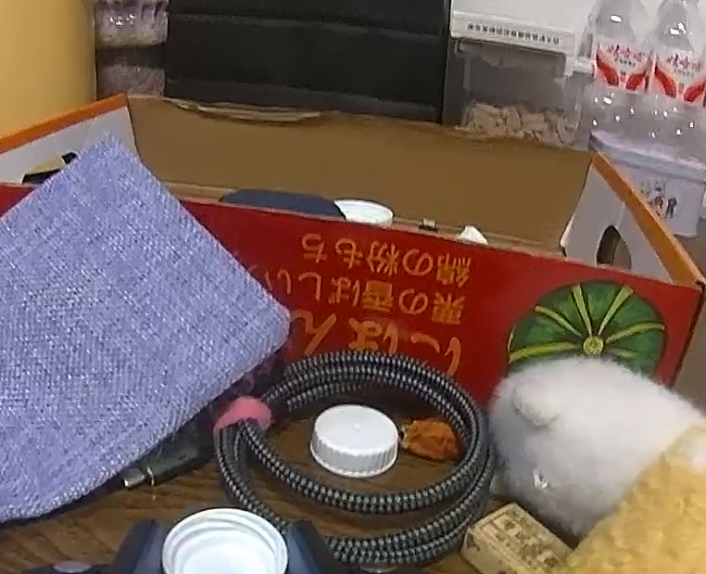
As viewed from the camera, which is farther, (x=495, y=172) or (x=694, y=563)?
(x=495, y=172)

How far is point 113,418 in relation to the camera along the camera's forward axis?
19.9 centimetres

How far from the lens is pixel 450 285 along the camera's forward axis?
238 millimetres

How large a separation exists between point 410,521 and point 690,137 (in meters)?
0.551

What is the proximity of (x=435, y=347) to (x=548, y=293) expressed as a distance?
0.150ft

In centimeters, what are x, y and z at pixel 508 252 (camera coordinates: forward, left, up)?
(23.0, -5.3, 1.2)

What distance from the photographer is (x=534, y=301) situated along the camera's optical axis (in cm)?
23.5

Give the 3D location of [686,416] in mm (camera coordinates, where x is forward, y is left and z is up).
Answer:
(184, -99, -34)

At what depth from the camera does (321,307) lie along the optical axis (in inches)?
9.85

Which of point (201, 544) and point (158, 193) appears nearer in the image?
point (201, 544)

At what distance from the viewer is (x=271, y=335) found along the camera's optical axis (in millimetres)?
212

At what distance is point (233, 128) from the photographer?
460mm

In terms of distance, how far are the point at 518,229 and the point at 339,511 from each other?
11.65 inches

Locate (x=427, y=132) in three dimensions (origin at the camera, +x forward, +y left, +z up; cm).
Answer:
(44.1, -5.0, 10.0)

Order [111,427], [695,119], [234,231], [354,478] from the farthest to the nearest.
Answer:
[695,119] → [234,231] → [354,478] → [111,427]

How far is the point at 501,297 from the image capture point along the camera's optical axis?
237 millimetres

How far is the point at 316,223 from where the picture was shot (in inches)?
9.27

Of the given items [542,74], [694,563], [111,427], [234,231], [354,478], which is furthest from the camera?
[542,74]

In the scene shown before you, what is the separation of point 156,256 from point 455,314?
10.4 cm

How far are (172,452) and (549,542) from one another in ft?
0.393

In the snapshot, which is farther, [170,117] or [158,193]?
[170,117]

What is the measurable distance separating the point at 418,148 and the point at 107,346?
0.290 metres

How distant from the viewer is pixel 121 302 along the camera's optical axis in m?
0.209
